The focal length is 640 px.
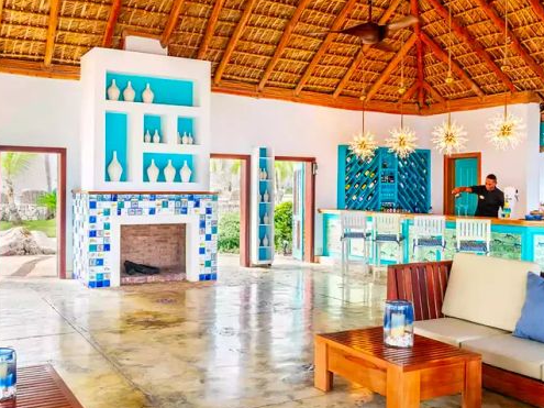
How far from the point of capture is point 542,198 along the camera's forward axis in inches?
483

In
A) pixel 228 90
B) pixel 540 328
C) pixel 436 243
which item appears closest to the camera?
pixel 540 328

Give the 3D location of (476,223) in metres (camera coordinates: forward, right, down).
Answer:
(8.11, 2.61, 0.25)

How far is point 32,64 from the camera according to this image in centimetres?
902

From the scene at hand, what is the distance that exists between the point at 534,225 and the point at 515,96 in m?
3.74

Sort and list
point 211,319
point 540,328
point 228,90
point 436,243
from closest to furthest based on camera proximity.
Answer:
point 540,328 < point 211,319 < point 436,243 < point 228,90

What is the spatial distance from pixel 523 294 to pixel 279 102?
735cm

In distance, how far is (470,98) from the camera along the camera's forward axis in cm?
1151

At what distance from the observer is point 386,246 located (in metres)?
10.2

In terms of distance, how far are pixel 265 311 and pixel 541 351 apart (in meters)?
3.49

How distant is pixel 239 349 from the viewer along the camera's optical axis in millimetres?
5171

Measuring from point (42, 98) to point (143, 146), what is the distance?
166 cm

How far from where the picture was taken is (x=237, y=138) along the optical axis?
1058 centimetres

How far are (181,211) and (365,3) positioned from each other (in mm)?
4357

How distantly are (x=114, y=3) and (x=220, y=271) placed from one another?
166 inches

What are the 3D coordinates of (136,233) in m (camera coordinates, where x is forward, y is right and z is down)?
(9.31, -1.95, 0.43)

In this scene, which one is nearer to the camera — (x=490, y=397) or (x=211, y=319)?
(x=490, y=397)

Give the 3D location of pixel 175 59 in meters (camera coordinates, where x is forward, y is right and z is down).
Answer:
(9.00, -1.35, -2.01)

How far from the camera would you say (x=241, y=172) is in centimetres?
1085

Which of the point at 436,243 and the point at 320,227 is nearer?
the point at 436,243

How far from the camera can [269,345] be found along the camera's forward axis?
5277 millimetres

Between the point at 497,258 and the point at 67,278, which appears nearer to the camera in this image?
the point at 497,258

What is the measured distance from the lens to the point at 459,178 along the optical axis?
12.0 meters
